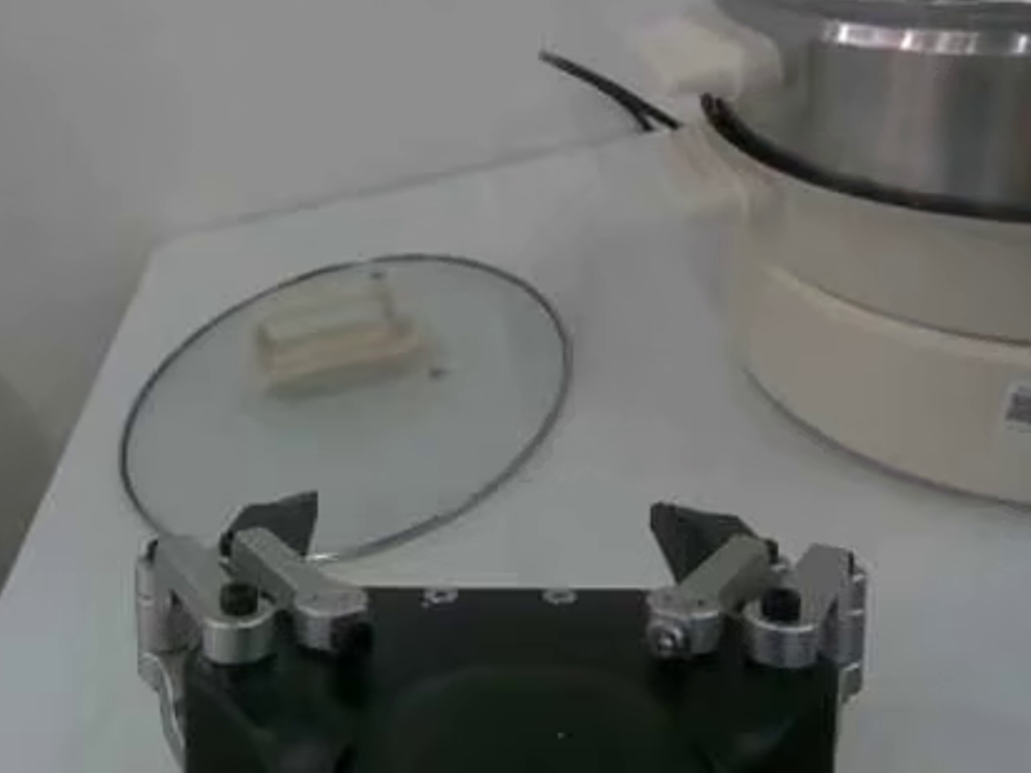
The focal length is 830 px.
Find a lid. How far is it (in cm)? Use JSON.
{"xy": [344, 399], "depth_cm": 48.2}
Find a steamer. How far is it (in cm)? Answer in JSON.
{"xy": [989, 153], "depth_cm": 26.8}
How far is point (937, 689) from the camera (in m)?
0.287
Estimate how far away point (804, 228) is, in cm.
33.8
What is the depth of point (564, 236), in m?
0.585
